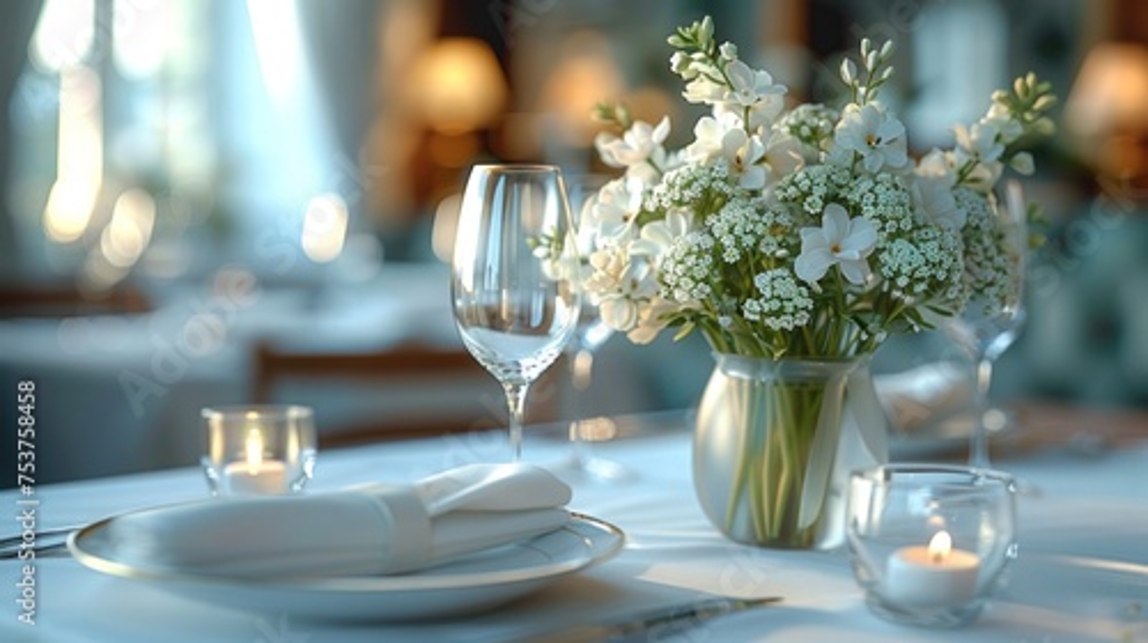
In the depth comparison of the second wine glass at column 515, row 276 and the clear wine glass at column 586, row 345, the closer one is the second wine glass.
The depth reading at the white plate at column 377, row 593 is 1.1 metres.
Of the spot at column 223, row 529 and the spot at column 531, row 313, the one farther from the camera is the spot at column 531, row 313.
